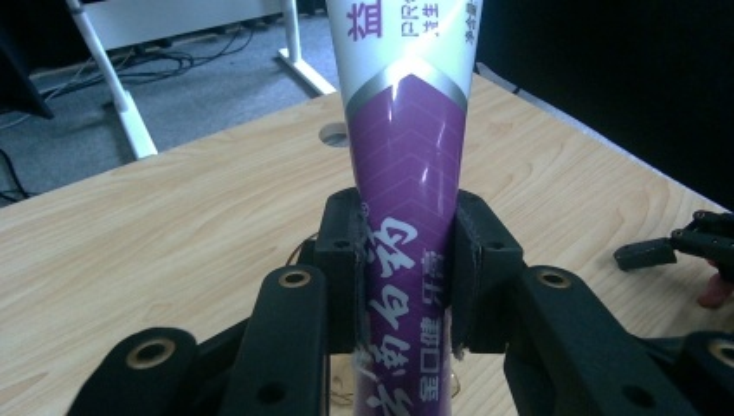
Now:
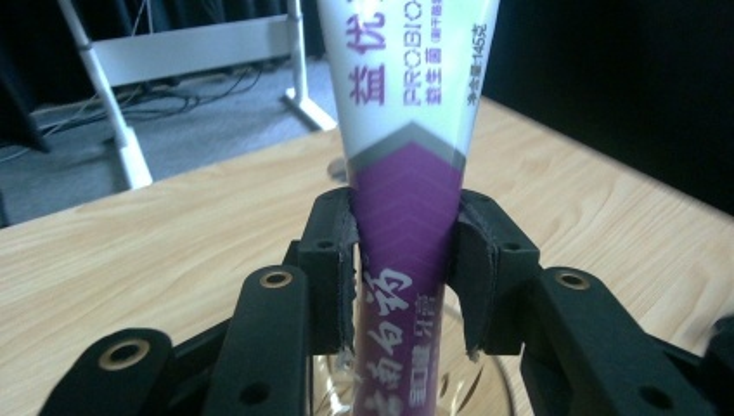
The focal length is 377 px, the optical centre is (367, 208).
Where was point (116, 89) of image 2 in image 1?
[110, 52]
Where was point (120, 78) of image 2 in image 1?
[114, 42]
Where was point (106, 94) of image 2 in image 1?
[102, 59]
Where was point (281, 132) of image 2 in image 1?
[276, 93]
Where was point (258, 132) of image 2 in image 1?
[254, 94]
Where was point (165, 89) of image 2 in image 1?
[157, 50]
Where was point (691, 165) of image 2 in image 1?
[658, 122]
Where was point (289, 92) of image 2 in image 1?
[283, 52]
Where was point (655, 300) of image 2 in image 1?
[579, 237]
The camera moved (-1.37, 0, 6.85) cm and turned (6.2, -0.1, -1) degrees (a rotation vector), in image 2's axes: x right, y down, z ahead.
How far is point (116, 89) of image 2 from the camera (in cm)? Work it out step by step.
In image 1: (110, 52)
Lens distortion: small
Without the rotation = (110, 52) rotated by (-6.2, 0.1, 1) degrees = (123, 94)
Parallax in x = 123 − 116 = 7 px, too small to triangulate
Depth by eye ≈ 175.7 cm
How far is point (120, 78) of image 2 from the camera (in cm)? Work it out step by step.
In image 1: (114, 42)
Lens distortion: small
Without the rotation = (114, 42) rotated by (-6.2, 0.1, 1) degrees = (128, 85)
Parallax in x = 128 − 120 = 8 px, too small to triangulate
Depth by eye ≈ 135.4 cm
